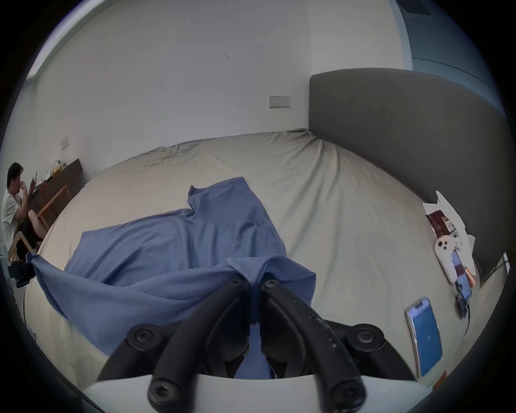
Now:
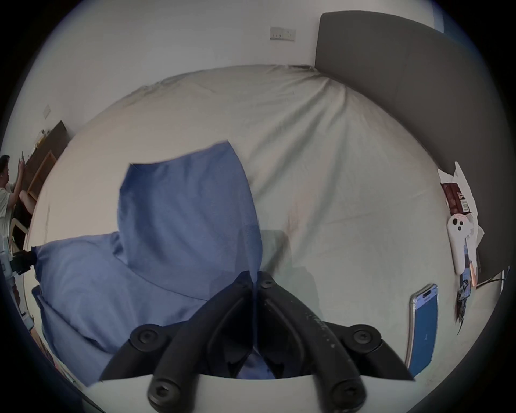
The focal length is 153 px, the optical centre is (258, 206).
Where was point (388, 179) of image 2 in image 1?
[376, 226]
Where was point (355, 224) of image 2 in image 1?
[353, 265]
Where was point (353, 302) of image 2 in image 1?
[358, 315]
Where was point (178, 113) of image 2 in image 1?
[206, 184]
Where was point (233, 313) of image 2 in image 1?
on the gripper
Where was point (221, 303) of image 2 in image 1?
on the gripper
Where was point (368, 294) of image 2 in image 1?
[368, 308]
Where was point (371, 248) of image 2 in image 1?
[366, 279]
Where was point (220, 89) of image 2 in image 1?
[236, 160]
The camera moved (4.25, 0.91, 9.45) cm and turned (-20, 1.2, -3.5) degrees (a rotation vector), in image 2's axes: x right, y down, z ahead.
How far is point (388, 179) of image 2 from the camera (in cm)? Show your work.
Match in image 1: (376, 226)
Lens distortion: too large to triangulate
Depth by eye ≈ 20.5 cm
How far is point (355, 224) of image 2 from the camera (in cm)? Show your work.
Match in image 1: (353, 265)
Lens distortion: too large to triangulate
Depth by eye ≈ 16.4 cm
